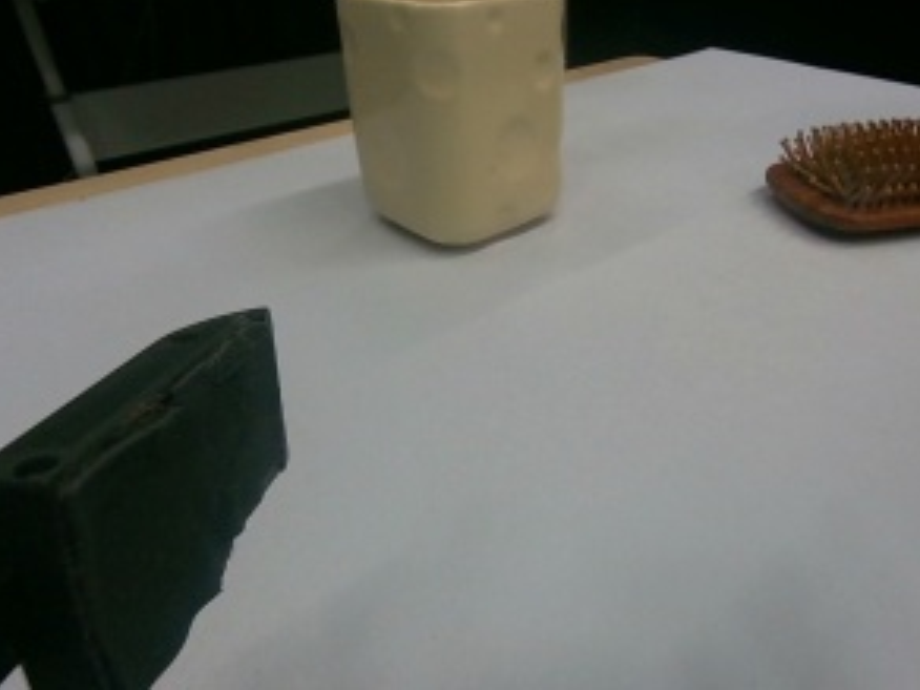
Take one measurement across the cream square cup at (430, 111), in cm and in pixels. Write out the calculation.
True size ≈ 10.0 cm
Endpoints: (351, 111), (562, 111)
Apparent size = 562 − 351 = 211 px
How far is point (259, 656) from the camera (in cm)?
15.9
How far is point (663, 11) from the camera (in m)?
1.37
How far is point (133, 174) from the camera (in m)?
0.46
